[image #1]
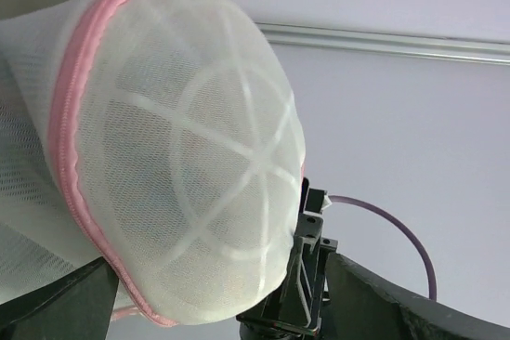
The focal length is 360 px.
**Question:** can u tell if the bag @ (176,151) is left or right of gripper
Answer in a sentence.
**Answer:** To bring the tool in line with the bag @ (176,151), nudge it left.

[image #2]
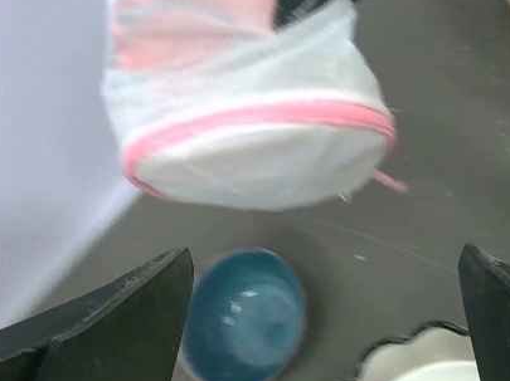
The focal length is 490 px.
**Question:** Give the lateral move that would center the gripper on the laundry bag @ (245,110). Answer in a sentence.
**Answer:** Measured left/right from the fingertips, the laundry bag @ (245,110) sits 3.7 centimeters to the left.

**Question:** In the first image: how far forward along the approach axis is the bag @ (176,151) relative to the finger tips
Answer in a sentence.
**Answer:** Along where the gripper points, the separation between its tips and the bag @ (176,151) is 1.7 centimeters.

